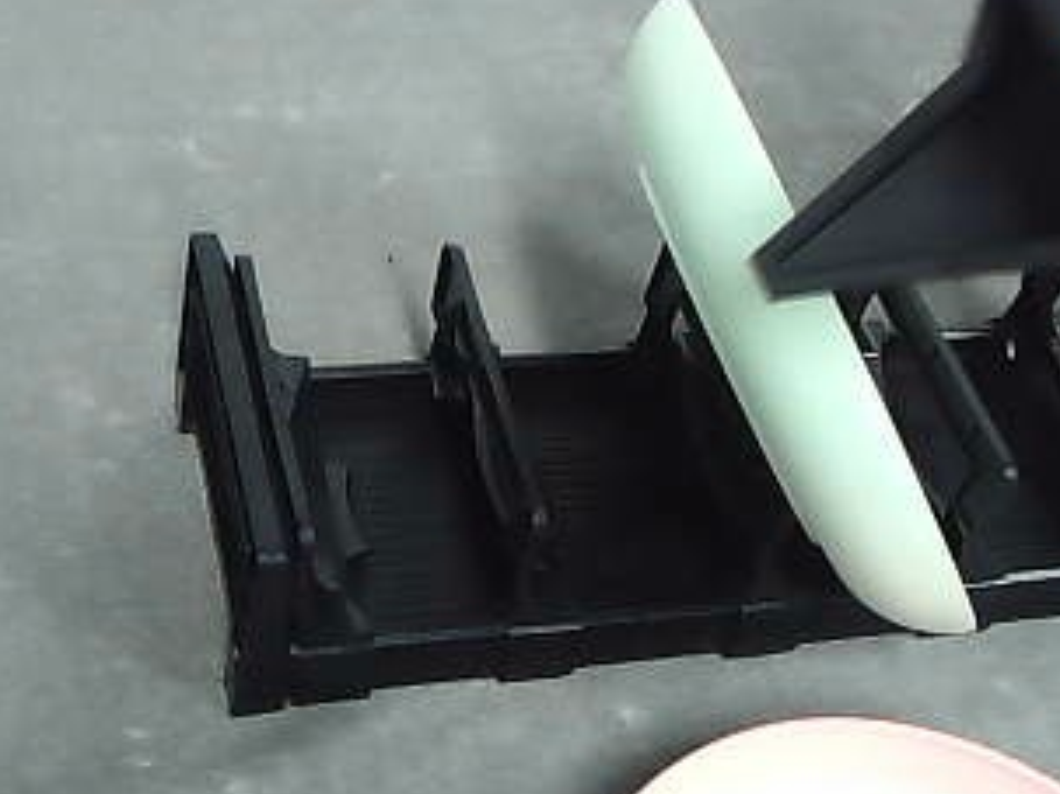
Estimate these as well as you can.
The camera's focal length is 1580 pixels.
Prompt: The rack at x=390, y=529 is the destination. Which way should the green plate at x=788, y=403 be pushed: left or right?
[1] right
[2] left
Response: 2

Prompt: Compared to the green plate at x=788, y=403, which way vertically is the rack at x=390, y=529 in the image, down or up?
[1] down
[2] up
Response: 1

